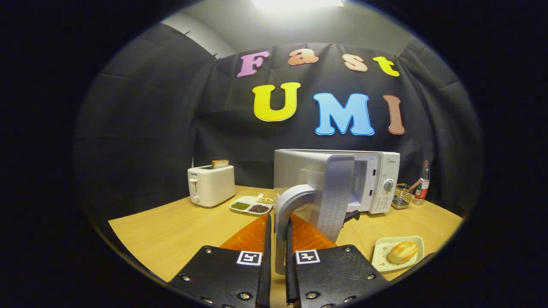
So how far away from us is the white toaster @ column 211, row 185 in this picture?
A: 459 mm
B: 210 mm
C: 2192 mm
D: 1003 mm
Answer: A
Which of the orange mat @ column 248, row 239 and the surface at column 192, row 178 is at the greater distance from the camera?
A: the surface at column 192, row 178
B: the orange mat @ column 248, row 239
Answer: A
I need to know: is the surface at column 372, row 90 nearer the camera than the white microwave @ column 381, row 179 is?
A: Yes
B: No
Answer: B
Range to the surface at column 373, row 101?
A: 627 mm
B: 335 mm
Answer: A
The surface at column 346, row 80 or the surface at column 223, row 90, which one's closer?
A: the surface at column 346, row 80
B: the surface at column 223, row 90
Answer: A
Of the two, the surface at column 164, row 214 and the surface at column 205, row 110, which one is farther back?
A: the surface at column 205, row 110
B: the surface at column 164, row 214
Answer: A
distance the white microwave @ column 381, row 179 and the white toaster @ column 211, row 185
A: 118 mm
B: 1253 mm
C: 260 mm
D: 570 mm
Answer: D
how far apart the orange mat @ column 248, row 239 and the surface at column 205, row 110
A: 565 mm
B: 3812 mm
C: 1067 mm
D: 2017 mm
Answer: C
